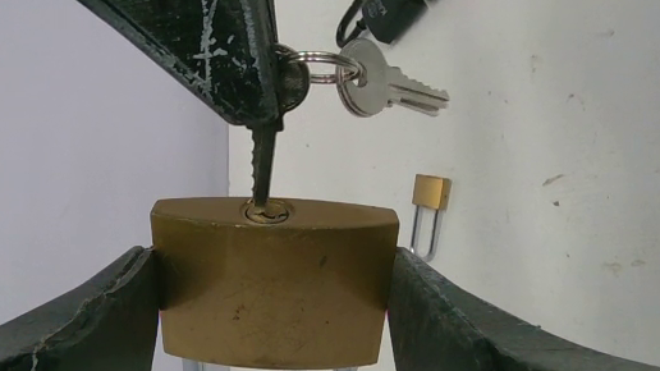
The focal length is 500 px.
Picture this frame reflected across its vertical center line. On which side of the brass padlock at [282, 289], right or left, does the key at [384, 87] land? left
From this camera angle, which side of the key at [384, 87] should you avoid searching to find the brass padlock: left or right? right
